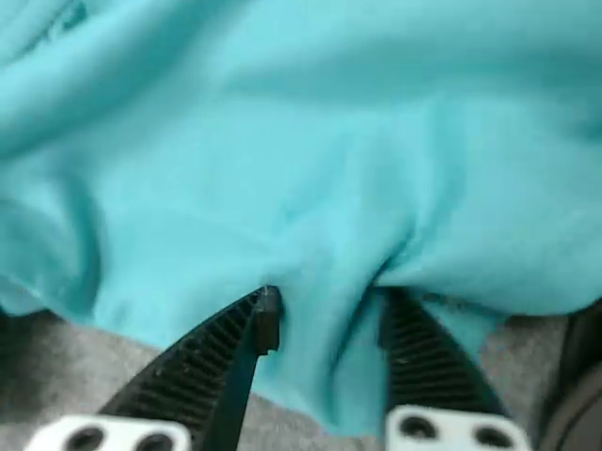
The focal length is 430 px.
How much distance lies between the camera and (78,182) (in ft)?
0.456

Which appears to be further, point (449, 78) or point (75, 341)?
point (75, 341)

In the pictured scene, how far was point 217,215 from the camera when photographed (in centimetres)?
13.2

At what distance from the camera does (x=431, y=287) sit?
116mm

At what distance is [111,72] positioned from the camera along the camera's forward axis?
12.7cm

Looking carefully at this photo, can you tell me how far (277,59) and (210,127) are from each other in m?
0.028

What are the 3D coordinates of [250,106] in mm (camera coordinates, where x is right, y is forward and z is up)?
(-12, 127, 34)

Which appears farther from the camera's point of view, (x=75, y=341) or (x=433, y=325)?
(x=75, y=341)

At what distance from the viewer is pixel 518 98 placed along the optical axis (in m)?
0.113

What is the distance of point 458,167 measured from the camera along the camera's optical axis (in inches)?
4.57

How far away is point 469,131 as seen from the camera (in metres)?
0.116

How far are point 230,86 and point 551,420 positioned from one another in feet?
0.459

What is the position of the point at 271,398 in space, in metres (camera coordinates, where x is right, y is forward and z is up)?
(-0.006, 0.134, -0.055)

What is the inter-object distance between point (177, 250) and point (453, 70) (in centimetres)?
9.5

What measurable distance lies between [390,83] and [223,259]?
70 millimetres

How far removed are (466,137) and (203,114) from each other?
75mm

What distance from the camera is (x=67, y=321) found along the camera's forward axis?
142mm

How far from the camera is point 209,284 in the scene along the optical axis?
0.426 ft

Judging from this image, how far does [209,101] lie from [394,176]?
2.31 inches

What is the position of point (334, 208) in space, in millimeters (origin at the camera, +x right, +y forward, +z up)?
(12, 124, 4)

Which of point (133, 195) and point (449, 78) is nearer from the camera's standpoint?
point (449, 78)
